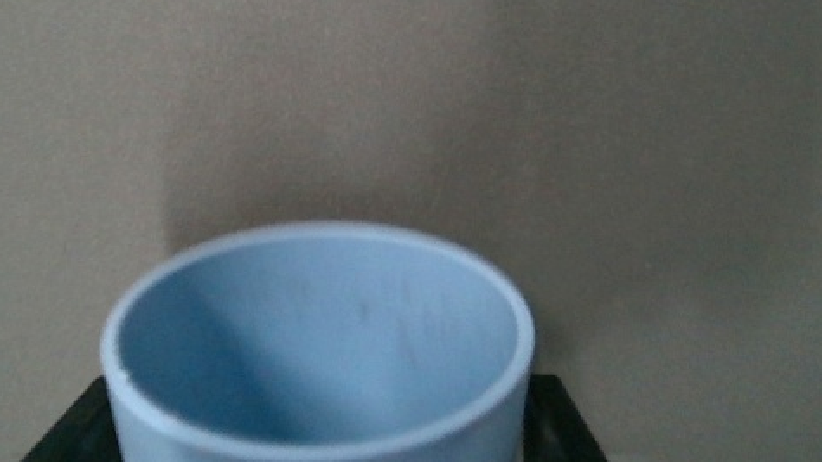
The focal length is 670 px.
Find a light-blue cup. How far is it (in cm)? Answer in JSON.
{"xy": [317, 381], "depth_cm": 17.1}
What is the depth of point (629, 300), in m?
0.172
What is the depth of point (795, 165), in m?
0.168
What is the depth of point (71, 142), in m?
0.182
